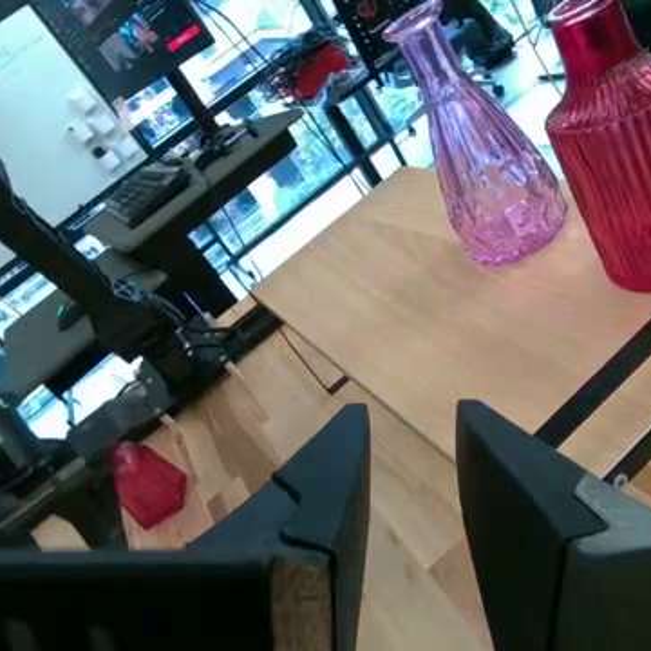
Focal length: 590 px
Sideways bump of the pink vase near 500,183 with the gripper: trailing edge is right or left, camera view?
Left
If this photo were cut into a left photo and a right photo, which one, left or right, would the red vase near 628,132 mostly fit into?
Right
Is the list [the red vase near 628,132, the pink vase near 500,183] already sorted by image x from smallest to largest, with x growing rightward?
No
